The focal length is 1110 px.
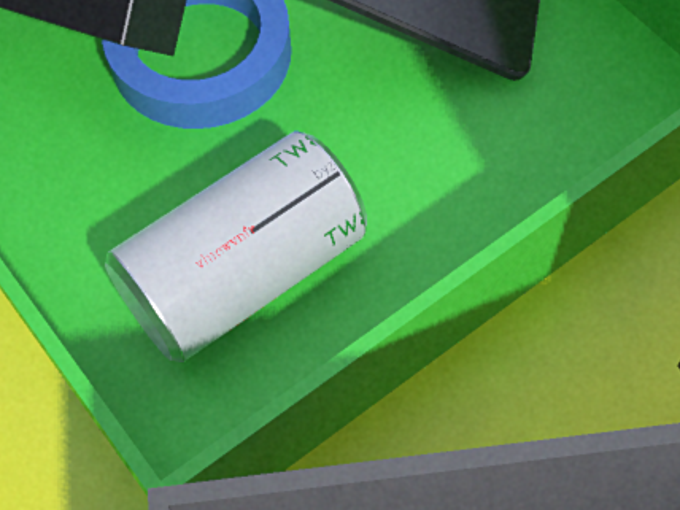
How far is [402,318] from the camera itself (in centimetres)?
50.3

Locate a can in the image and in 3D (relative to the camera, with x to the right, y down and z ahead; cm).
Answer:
[237, 245], at (-4.9, -0.5, 53.4)

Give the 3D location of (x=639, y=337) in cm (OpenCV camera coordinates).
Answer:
(15.5, 4.3, 57.7)

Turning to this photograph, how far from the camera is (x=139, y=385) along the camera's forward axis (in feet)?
1.861

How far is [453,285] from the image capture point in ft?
1.674

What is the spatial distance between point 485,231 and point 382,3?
0.137 meters

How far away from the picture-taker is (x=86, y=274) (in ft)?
1.964

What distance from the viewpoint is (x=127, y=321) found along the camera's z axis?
58.5cm

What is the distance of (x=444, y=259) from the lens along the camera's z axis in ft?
1.962

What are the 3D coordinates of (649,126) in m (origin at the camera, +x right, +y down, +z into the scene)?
(0.175, -0.073, 0.636)

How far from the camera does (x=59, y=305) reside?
59.0cm

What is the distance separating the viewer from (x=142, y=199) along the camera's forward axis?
24.42 inches
